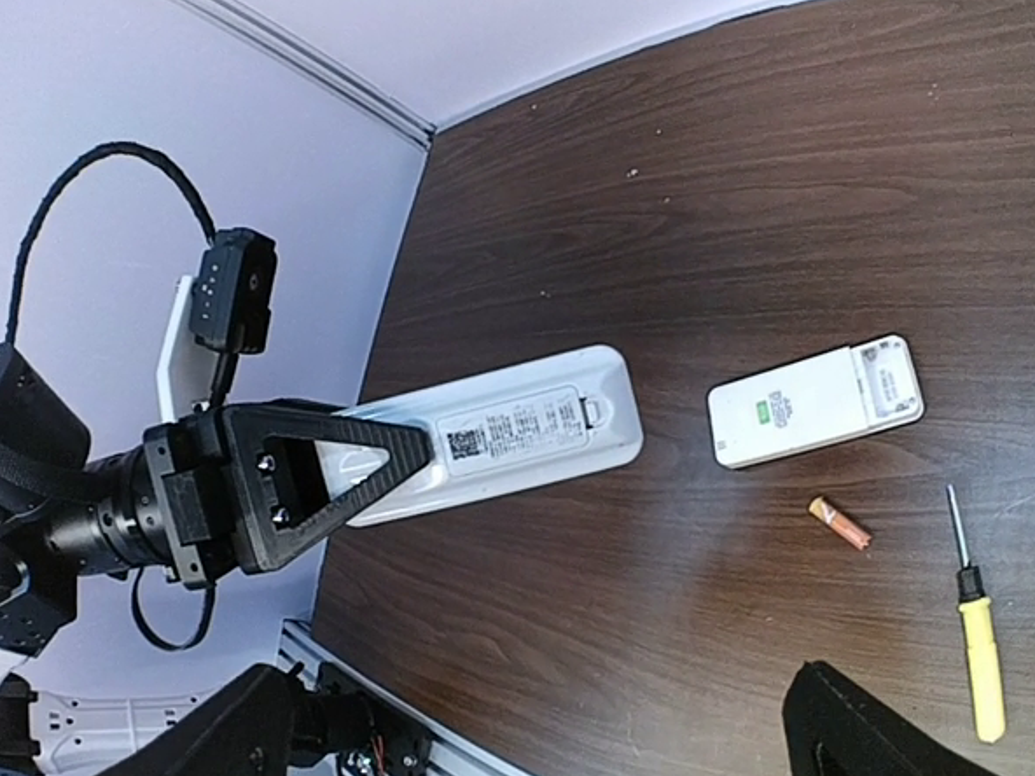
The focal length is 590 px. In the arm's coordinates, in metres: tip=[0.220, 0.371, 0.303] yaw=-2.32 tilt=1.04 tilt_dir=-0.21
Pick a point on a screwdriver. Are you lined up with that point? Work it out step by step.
Screwdriver: at (972, 607)
Going straight down, the gripper lands at: (863, 632)
Error right in the picture ≈ 0.067 m
Error up in the picture ≈ 0.003 m
Picture right, in the arm's axes = (cos(yaw), sin(yaw)) = (cos(-2.32), sin(-2.32)) = (-0.681, -0.732)
Picture up, in the arm's axes = (-sin(yaw), cos(yaw)) = (0.732, -0.681)
Move = error right × picture right + error up × picture up = 0.067 × (-0.681, -0.732) + 0.003 × (0.732, -0.681) = (-0.043, -0.051) m
Target = tip + move = (0.220, 0.371) + (-0.043, -0.051) = (0.177, 0.320) m
Length of the move = √((-0.043)² + (-0.051)²) = 0.067 m
Lined up (within 0.02 m)? 0.067 ≥ 0.02, so no
